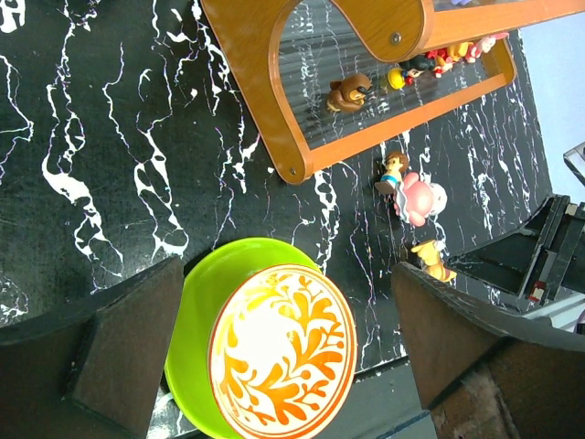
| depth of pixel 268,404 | 250 mm |
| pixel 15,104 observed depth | 221 mm |
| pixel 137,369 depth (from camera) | 103 mm |
